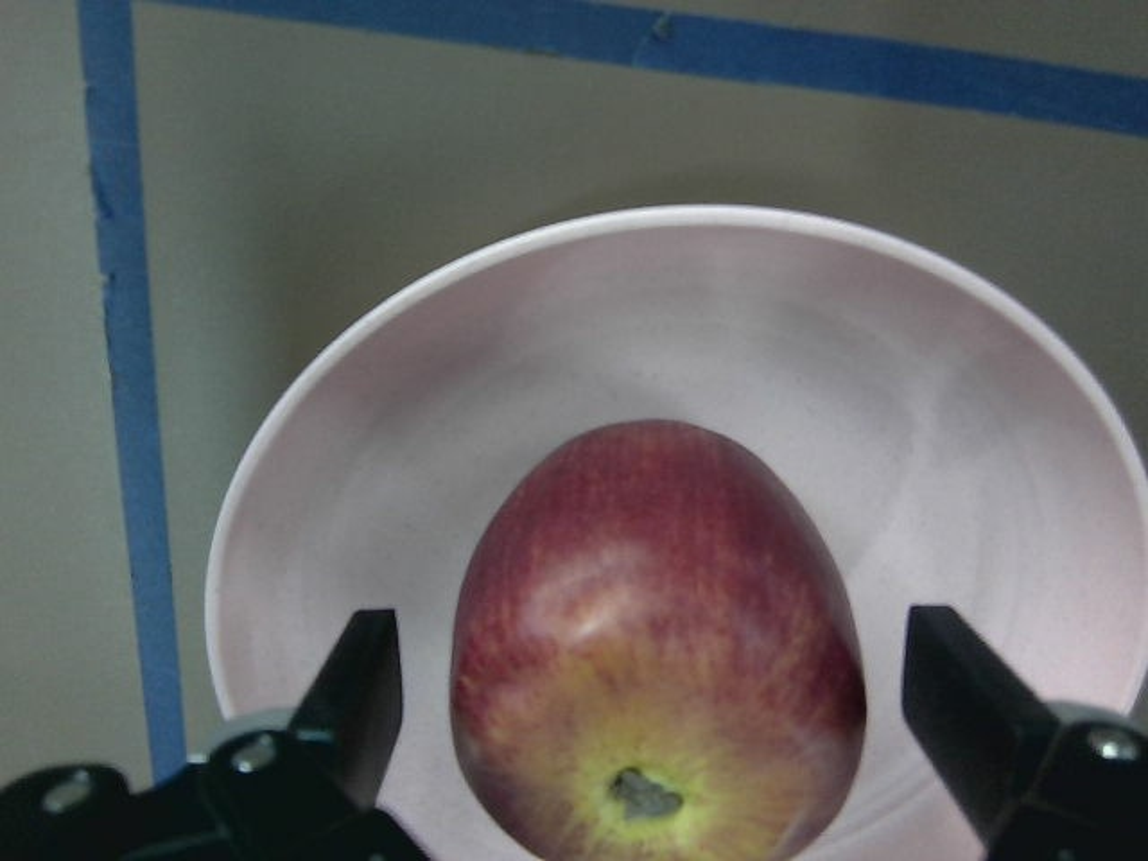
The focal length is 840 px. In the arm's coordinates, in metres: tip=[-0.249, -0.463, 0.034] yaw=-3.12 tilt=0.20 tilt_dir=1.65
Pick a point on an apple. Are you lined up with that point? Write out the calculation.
Apple: at (659, 686)
Where the gripper would land: (648, 631)
Gap right in the picture ≈ -0.002 m
Gap up in the picture ≈ 0.017 m, ignoring height (the point only appears below the landing spot because of the viewpoint)
Picture right, in the arm's axes = (cos(yaw), sin(yaw)) = (cos(-3.12), sin(-3.12)) = (-1.000, -0.022)
Picture up, in the arm's axes = (-sin(yaw), cos(yaw)) = (0.022, -1.000)
Move = gap right * picture right + gap up * picture up = -0.002 * (-1.000, -0.022) + 0.017 * (0.022, -1.000) = (0.002, -0.017) m
Goal = tip + move = (-0.249, -0.463) + (0.002, -0.017) = (-0.247, -0.480) m
Distance to move = sqrt(0.002^2 + (-0.017)^2) = 0.017 m
Lined up (within 0.02 m)? 0.017 < 0.02, so yes
